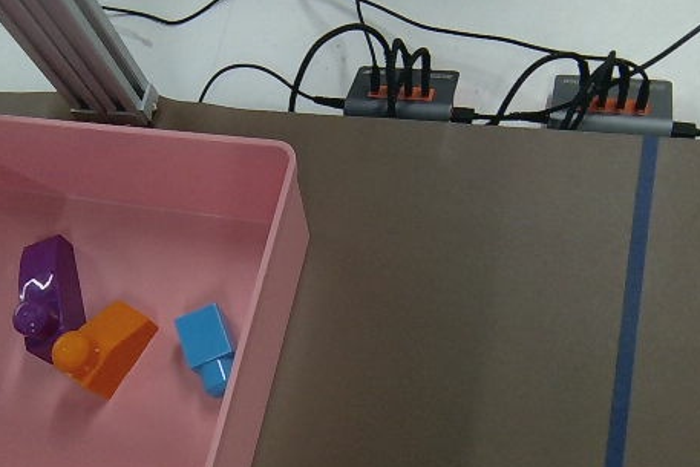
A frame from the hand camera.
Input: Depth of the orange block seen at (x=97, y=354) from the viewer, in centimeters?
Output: That's 46.8 cm.
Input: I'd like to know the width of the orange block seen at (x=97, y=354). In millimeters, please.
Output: It's about 44 mm across.
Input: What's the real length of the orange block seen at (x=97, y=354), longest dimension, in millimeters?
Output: Maybe 65 mm.
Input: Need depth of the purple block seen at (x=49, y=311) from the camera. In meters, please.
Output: Around 0.476 m.
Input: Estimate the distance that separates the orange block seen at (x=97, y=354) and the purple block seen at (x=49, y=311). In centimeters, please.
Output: Just about 4.5 cm.
